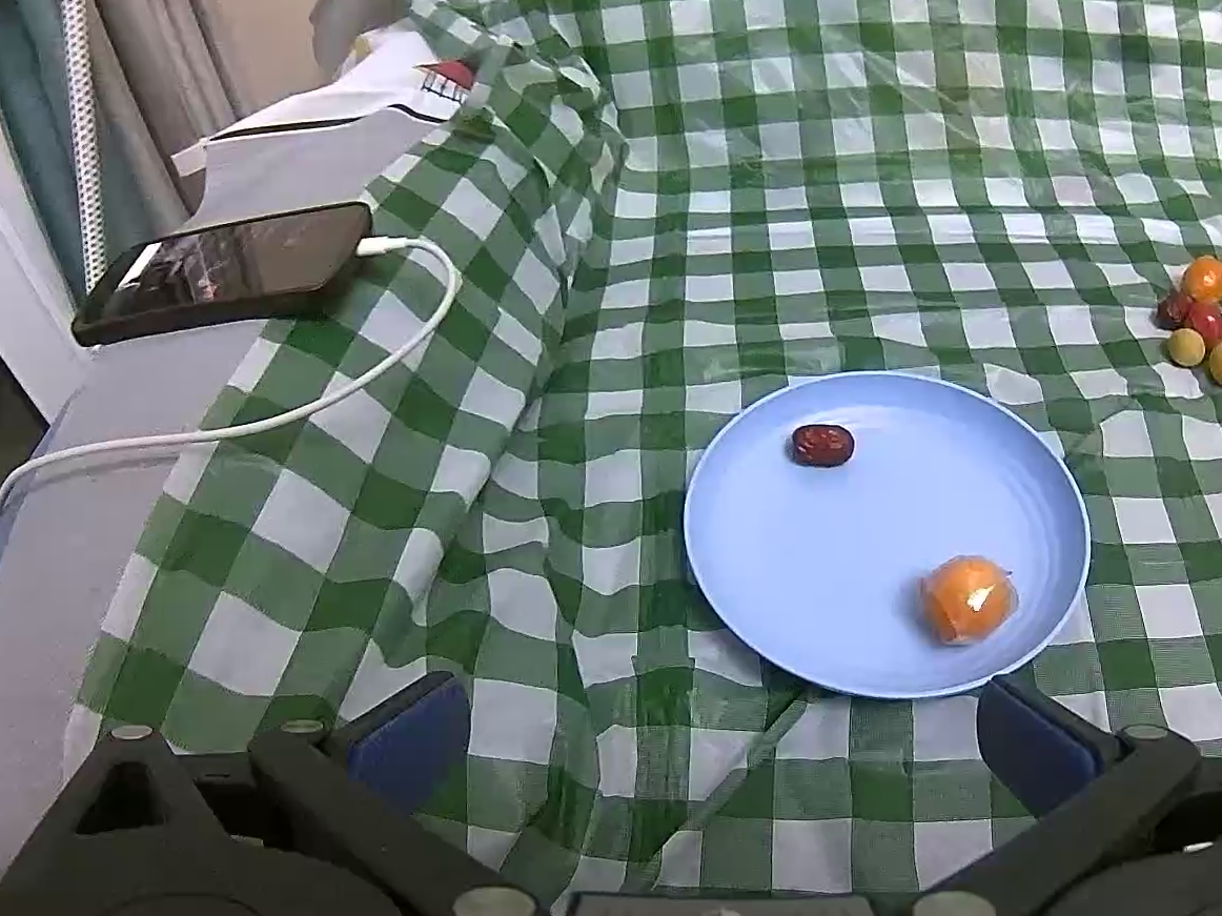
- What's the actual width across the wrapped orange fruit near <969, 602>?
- Approx. 41 mm.
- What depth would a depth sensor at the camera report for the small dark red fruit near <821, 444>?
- Approx. 406 mm.
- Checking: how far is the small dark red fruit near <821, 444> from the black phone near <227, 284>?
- Approx. 305 mm.
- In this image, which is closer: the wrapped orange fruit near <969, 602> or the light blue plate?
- The wrapped orange fruit.
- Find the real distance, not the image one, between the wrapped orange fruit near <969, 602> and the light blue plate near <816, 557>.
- Approx. 82 mm.
